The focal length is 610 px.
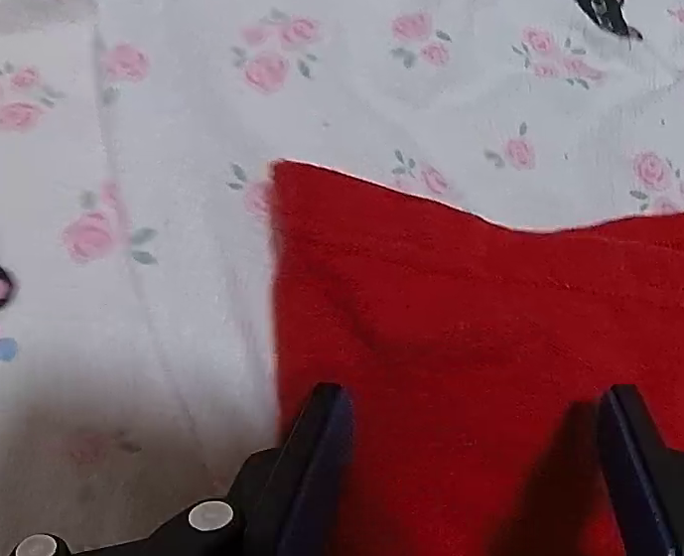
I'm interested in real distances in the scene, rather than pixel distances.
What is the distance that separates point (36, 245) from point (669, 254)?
160 mm

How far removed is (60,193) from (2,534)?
0.08m

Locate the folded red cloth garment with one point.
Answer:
(615,369)

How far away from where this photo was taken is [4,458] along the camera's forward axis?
0.11 metres

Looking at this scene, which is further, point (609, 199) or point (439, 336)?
point (609, 199)

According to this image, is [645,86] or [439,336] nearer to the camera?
[439,336]

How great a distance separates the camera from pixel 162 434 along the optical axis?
0.12 meters

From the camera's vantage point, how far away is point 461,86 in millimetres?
174

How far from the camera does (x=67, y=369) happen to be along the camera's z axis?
119 mm

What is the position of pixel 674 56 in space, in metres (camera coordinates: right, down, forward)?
(0.131, -0.090, 0.208)

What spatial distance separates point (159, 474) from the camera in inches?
4.52

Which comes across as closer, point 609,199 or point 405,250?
point 405,250

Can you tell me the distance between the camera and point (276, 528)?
0.08 m

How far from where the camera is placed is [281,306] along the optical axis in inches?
5.22

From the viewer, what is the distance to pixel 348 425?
4.56 inches

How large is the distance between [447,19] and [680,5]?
0.425 feet

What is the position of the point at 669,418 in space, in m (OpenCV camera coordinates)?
(0.081, 0.037, 0.135)

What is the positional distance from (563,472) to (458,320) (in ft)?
0.14
